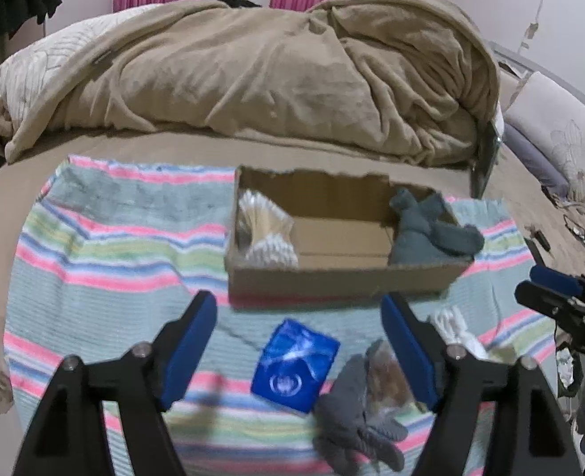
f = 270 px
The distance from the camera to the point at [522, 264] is 35.5 centimeters.
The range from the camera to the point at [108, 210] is 29.1 centimeters.
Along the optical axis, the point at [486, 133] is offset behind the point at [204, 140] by 8.6 centimeters.
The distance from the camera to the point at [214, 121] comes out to 44.5 centimeters.
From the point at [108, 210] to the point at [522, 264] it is 65.4 centimeters.
